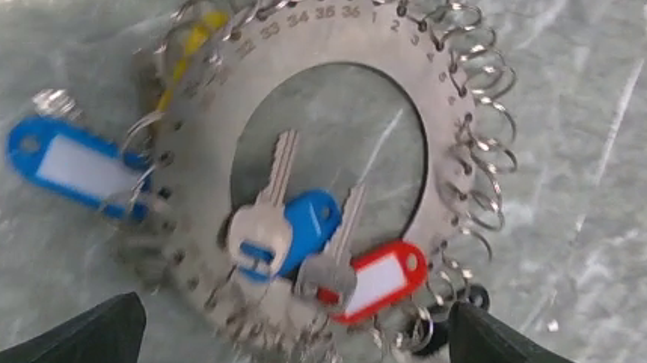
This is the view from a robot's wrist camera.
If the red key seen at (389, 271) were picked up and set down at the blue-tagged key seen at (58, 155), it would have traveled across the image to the left.
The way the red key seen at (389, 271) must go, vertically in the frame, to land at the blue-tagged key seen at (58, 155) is up.
